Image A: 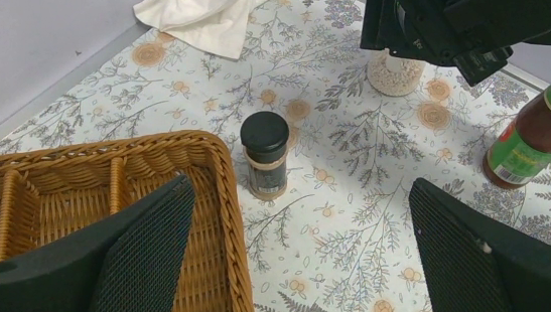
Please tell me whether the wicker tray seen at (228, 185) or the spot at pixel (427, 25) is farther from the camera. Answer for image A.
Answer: the wicker tray seen at (228, 185)
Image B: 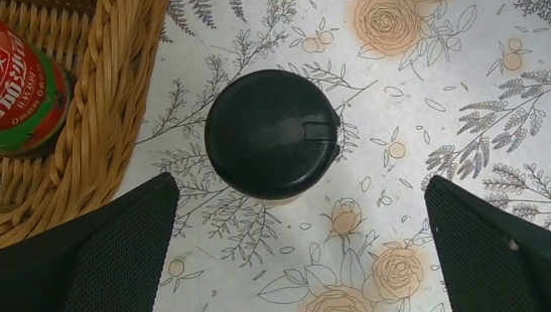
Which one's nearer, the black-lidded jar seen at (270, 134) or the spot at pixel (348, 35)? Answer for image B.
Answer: the black-lidded jar seen at (270, 134)
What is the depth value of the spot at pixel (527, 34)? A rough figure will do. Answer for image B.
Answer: around 24 cm
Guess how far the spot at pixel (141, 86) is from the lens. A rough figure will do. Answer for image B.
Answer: around 23 cm
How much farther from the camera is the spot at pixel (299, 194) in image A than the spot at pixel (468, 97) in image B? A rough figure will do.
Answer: 21 cm
